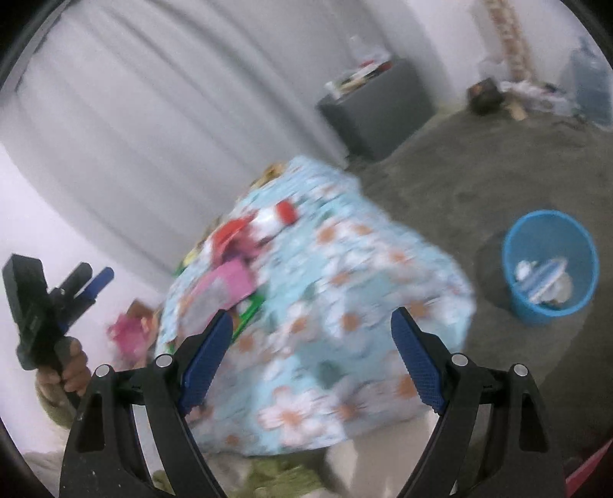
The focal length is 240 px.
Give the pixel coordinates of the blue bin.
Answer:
[552, 264]

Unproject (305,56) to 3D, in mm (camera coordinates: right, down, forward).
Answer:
(-30, -995, 910)

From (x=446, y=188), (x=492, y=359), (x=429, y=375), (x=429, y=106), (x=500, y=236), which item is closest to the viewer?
(x=429, y=375)

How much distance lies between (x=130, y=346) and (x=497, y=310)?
4.925 ft

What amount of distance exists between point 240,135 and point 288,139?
0.791 ft

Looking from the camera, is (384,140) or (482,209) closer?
(482,209)

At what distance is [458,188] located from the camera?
69.0cm

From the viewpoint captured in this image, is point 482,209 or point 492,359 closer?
point 492,359

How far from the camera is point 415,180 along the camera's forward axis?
0.85 m

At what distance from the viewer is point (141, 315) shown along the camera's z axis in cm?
100.4

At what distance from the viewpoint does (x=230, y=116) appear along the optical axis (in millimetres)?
942

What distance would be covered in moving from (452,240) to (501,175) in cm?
32.0

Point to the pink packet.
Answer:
(226, 280)

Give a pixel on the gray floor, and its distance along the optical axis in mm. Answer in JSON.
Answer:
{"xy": [479, 161], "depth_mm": 673}

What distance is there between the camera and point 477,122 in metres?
0.76

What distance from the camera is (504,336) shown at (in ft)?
1.28

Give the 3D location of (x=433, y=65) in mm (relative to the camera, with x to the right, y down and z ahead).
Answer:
(623, -953, 810)

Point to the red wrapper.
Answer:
(230, 234)

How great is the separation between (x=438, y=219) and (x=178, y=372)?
2.587 feet

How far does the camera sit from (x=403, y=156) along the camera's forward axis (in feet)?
3.18

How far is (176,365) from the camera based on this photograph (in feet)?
0.21
